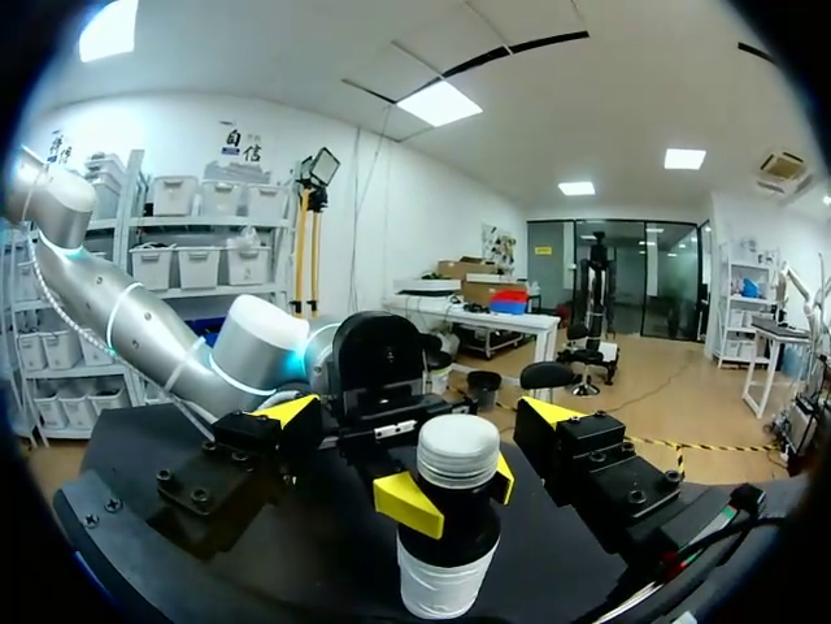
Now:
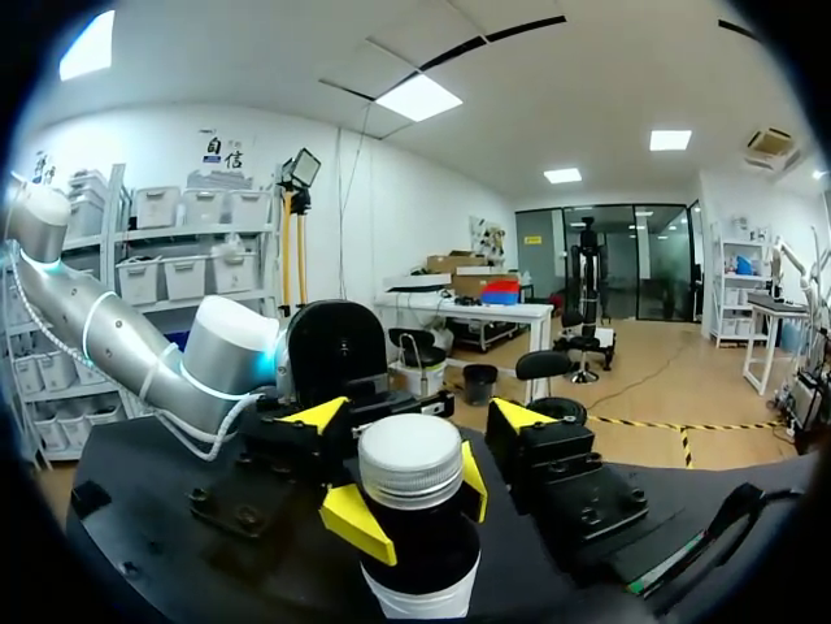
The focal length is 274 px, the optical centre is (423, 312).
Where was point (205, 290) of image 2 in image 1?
[218, 281]
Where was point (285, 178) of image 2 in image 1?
[303, 175]
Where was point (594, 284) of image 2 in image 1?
[601, 298]
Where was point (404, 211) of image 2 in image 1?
[418, 214]
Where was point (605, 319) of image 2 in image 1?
[610, 333]
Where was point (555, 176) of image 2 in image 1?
[568, 188]
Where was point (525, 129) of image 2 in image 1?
[542, 140]
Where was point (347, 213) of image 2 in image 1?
[362, 214]
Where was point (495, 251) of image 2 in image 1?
[505, 259]
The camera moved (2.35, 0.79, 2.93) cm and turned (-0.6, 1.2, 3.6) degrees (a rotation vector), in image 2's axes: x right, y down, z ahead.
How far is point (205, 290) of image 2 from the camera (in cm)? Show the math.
Same point in image 1: (218, 281)
Lens distortion: too large to triangulate
Depth by eye ~ 121.1 cm
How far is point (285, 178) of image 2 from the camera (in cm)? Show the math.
Same point in image 1: (303, 175)
Lens distortion: too large to triangulate
Depth by eye ~ 134.9 cm
